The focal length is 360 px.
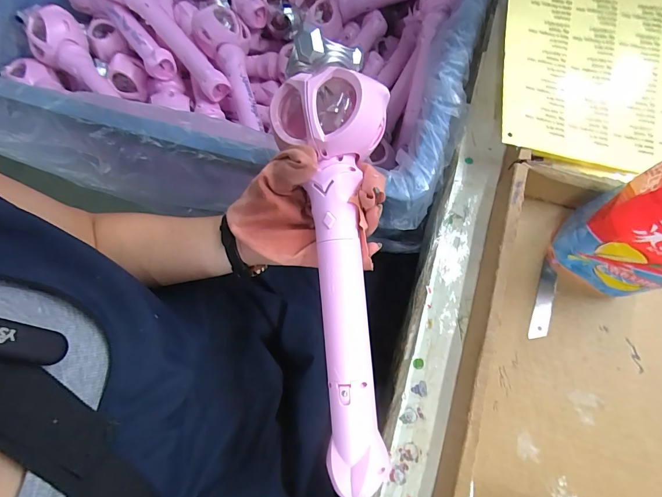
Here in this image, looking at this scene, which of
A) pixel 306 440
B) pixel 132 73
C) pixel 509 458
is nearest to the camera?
pixel 509 458

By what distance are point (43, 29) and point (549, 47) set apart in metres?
0.786

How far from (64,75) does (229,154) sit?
0.503 meters

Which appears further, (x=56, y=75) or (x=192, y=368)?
(x=56, y=75)

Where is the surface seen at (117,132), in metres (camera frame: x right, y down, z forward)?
(-0.254, -0.138, 0.440)

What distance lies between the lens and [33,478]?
188mm

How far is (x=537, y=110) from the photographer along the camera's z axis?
374 mm

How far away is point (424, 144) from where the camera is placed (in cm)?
40.5

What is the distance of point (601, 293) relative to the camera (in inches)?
14.53

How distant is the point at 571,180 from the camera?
0.359m

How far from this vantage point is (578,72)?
390 mm

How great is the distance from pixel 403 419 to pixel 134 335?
0.249m

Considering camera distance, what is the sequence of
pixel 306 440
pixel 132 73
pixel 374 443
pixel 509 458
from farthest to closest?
pixel 132 73 → pixel 306 440 → pixel 509 458 → pixel 374 443

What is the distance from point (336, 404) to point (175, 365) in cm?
12.7

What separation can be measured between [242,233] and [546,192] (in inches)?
12.61

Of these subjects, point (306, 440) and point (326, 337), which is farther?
point (306, 440)

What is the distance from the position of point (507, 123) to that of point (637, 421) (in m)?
0.312

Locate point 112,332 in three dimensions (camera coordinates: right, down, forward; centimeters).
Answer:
(-14.7, 5.7, 24.8)

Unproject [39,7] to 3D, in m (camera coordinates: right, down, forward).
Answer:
(-0.494, -0.409, 0.631)

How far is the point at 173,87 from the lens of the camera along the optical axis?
0.641 meters

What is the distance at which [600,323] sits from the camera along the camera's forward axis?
0.361m

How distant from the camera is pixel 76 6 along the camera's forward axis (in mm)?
706

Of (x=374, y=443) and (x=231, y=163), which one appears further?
(x=231, y=163)
